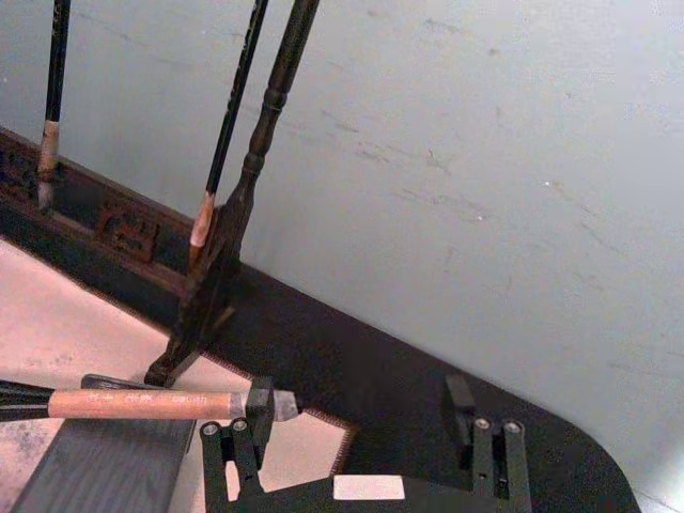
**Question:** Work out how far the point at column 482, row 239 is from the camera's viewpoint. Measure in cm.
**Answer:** 39.9 centimetres

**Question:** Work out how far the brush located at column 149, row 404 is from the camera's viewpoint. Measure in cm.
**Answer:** 19.7 centimetres

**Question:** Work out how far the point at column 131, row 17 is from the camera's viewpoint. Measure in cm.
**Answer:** 41.5 centimetres

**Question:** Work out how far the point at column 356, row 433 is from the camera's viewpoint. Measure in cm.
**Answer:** 31.7 centimetres

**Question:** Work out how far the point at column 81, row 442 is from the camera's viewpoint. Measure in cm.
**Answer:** 19.2 centimetres

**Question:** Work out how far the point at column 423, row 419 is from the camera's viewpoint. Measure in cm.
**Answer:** 35.6 centimetres

